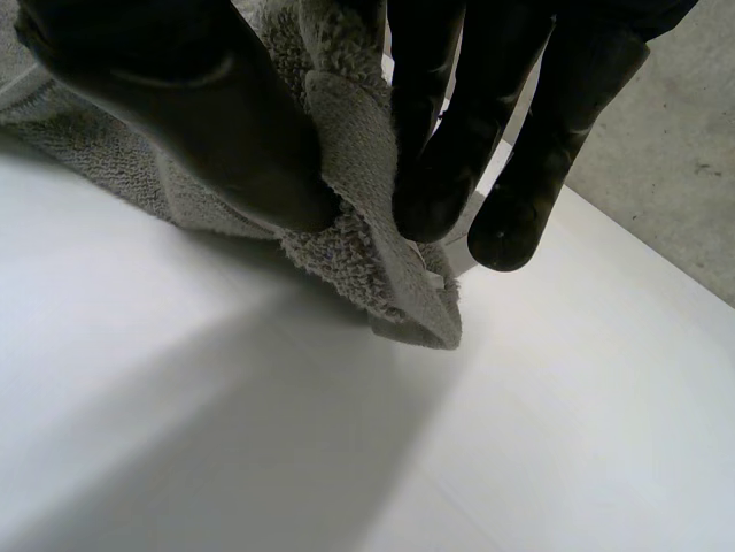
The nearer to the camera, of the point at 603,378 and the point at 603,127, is the point at 603,378.
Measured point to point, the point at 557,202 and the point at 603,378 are 30.4 centimetres apart.
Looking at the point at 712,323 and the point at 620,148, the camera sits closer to the point at 712,323.
